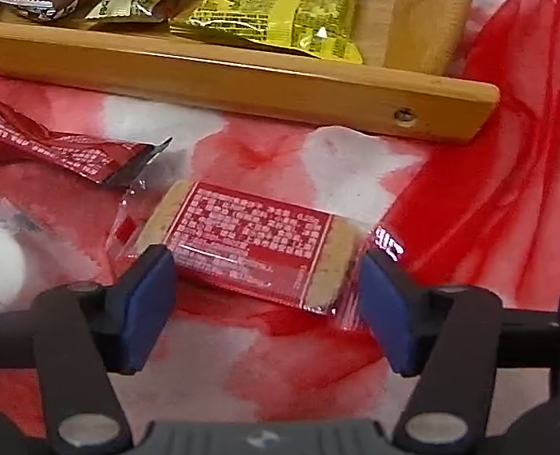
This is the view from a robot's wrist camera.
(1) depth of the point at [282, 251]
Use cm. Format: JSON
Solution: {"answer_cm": 17.8}
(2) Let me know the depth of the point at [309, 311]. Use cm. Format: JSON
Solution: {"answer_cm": 17.1}
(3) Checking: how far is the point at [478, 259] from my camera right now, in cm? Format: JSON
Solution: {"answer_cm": 18.3}
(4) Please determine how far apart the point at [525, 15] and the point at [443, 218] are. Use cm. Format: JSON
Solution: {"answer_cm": 13.9}
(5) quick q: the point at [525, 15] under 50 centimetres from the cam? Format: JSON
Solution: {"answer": true}
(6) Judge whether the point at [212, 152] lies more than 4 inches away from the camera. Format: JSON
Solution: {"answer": true}
